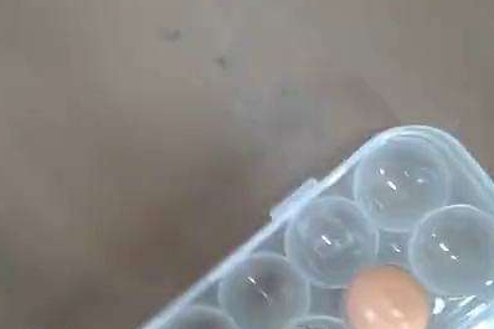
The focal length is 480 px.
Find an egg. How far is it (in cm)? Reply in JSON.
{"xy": [385, 301], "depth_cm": 24.2}
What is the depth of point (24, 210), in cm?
29.6
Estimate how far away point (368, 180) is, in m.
0.261
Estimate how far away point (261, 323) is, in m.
0.273
